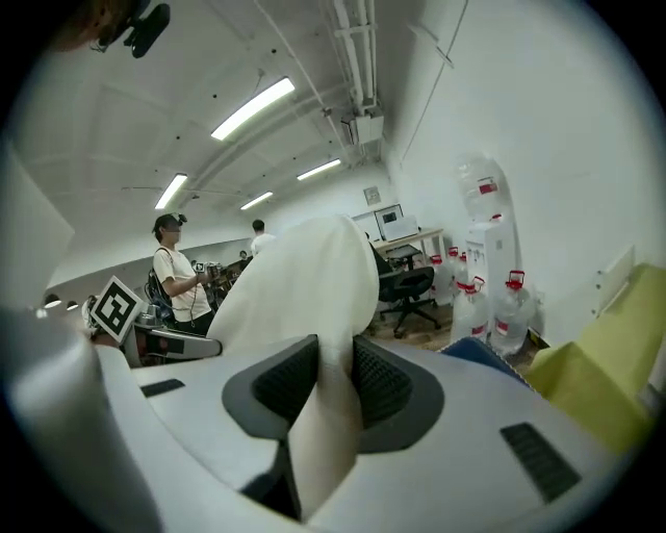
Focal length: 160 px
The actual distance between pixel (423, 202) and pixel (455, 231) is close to 1.12 m.
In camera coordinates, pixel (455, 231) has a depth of 1.76 m.
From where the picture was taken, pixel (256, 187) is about 4.84 m away.
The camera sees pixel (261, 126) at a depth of 2.31 m.
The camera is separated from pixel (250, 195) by 5.08 m.
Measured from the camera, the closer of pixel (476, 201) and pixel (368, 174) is pixel (476, 201).
